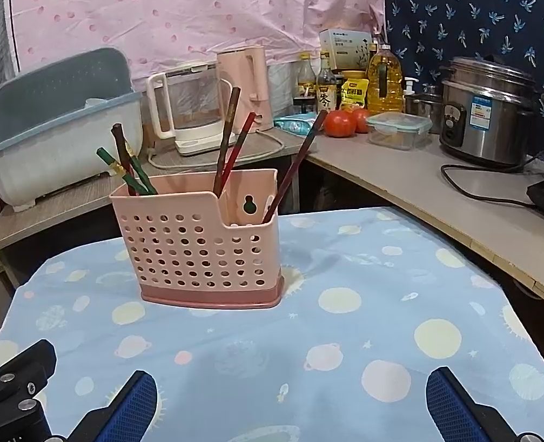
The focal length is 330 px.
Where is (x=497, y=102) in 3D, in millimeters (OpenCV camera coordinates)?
(493, -294, 598)

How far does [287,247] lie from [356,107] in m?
0.711

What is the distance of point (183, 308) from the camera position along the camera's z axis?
0.390m

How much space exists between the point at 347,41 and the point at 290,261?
3.435 ft

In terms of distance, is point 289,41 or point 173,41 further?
point 289,41

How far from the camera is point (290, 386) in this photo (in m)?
0.279

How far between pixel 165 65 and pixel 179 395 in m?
0.923

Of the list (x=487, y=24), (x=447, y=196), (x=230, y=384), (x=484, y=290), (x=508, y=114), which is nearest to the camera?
(x=230, y=384)

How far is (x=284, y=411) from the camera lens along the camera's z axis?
0.255 metres

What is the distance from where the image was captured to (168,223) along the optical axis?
0.348 m

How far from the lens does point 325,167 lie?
73.5 cm

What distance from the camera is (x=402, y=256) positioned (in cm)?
44.6

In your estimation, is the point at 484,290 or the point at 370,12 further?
the point at 370,12

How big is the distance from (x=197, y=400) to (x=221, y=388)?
25 mm

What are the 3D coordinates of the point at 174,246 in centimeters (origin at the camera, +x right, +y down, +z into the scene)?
(-10.8, 2.6, 36.0)

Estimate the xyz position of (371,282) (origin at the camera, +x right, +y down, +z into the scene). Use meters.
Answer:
(0.124, 0.075, 0.400)

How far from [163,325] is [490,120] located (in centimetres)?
76.7

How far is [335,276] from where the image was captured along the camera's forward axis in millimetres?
419

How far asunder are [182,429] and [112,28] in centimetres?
99.3

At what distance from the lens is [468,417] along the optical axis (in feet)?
0.212

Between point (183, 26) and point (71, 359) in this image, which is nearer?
point (71, 359)

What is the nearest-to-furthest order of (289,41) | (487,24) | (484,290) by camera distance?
(484,290) < (487,24) < (289,41)

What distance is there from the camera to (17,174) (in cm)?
58.9
